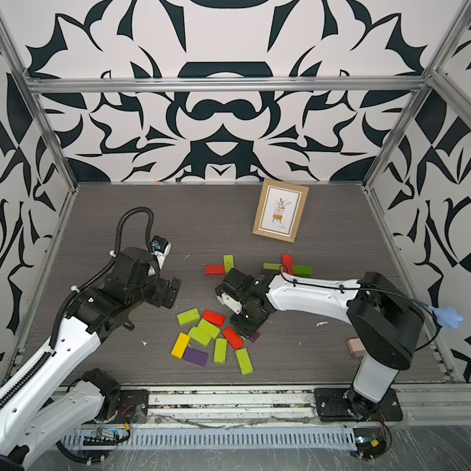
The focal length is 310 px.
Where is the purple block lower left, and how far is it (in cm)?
(194, 356), 83.0 cm
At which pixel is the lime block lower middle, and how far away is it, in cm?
(221, 344), 84.4 cm
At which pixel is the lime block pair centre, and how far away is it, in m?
(204, 333), 0.860 m
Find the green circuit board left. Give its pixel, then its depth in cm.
(111, 437), 71.2 cm
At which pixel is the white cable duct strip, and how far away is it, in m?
(216, 439), 0.719 m
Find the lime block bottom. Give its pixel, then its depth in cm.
(242, 355), 82.5 cm
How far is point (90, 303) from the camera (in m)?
0.525
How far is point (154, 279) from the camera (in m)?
0.684
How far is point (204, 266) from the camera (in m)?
0.962
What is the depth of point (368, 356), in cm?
53.3
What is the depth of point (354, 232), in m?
1.101
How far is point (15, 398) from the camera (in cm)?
42.0
